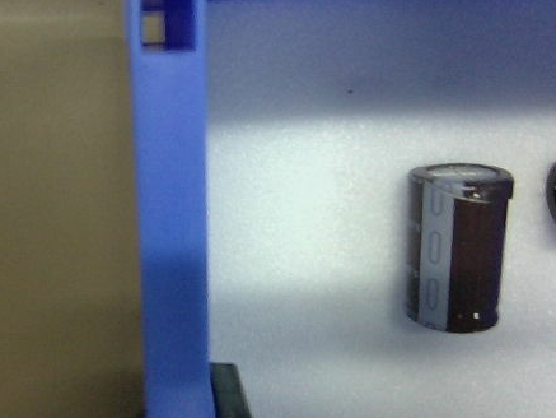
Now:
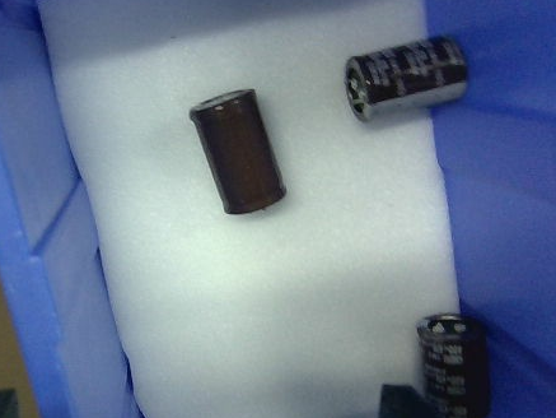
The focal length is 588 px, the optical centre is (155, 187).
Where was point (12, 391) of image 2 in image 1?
on the gripper
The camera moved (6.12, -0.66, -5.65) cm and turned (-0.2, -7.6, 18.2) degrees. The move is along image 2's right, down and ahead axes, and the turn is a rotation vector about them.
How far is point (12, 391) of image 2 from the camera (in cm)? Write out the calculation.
Same point in image 1: it moves with the camera, so can't triangulate
Depth: about 14.2 cm
